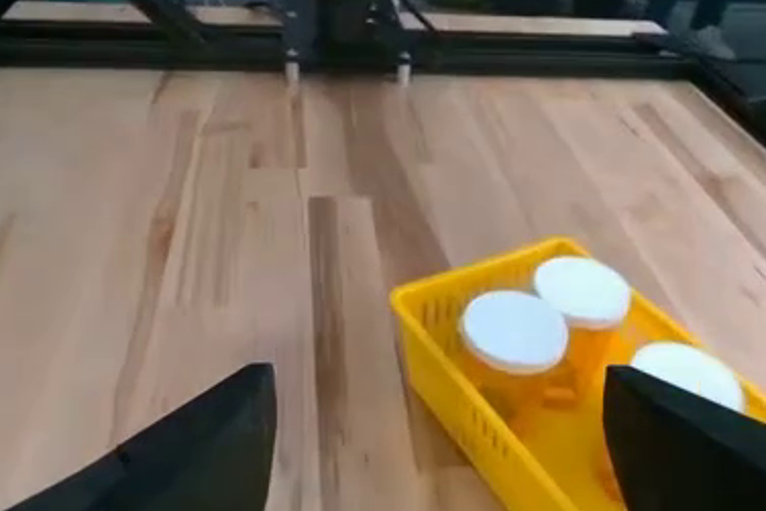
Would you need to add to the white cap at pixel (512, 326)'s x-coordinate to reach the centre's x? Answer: no
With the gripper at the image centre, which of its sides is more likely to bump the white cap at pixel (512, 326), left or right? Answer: right
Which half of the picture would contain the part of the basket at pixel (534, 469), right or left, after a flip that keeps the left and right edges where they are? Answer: right
